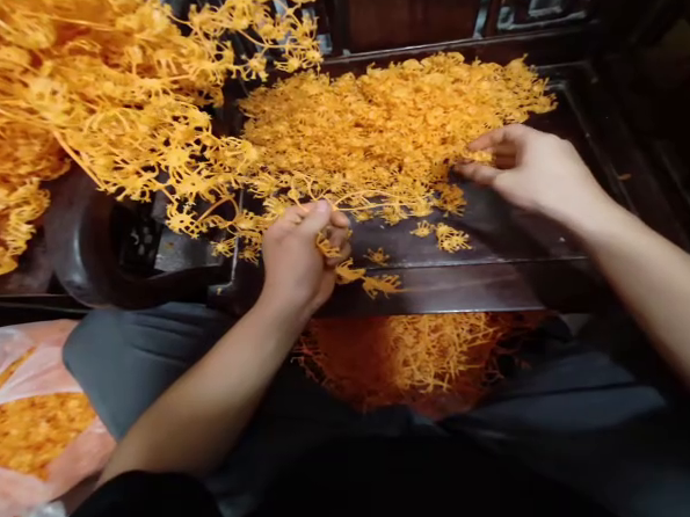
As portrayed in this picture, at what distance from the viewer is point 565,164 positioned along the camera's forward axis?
0.935ft

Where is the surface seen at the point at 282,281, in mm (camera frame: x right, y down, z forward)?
(-52, 24, 302)

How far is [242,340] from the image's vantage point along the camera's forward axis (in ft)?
0.993

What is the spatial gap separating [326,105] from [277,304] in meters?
0.412

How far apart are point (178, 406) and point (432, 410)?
0.467 meters

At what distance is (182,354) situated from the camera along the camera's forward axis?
367mm

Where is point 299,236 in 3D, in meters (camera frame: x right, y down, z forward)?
(-0.039, -0.026, 0.304)

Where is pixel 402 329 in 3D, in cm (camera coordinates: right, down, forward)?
(8.7, 14.2, 58.5)

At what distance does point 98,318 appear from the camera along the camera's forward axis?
0.381m

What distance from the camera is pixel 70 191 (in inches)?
9.83

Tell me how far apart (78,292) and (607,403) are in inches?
18.12

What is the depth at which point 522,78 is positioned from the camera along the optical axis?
521 mm

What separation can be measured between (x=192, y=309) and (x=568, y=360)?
0.399m

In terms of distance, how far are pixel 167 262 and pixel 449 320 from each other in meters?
0.674

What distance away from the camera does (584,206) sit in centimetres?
28.1

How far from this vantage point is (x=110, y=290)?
0.878 feet

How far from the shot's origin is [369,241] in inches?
19.19

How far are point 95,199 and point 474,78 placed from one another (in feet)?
1.627
